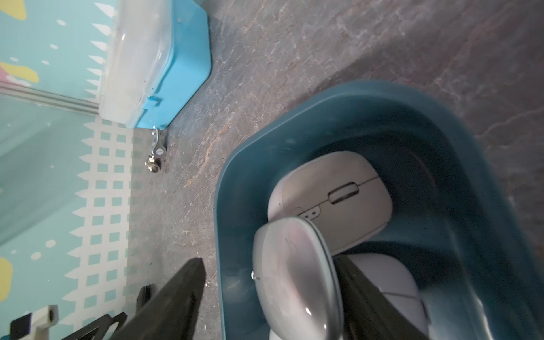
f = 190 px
**What's the spacing between the jaw tips and the dark teal storage box at [452, 233], in centimeters?**
10.4 centimeters

